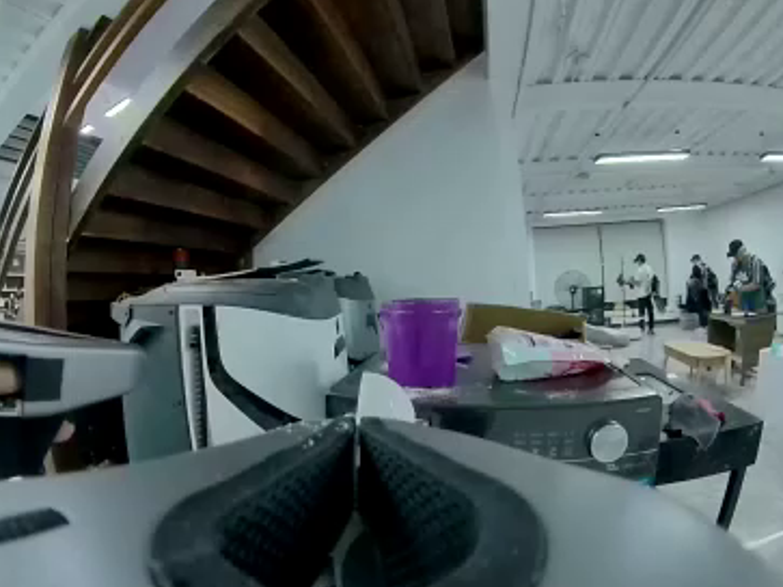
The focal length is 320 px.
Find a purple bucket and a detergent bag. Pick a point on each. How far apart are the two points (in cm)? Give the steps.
Purple bucket: pixel (421, 342), depth: about 59.1 cm
Detergent bag: pixel (546, 355), depth: about 56.7 cm
Gap across the image: about 24.8 cm
Depth gap = 59.1 - 56.7 = 2.4 cm
Distance = sqrt(gap across the image^2 + depth gap^2) = sqrt(24.8^2 + 2.4^2) = 24.9 cm
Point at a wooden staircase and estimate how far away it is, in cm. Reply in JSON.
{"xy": [298, 46], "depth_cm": 127.0}
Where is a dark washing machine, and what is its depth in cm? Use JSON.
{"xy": [561, 417], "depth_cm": 43.0}
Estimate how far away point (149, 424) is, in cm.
78.5
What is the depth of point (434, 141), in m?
1.94
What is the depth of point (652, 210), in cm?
365.7
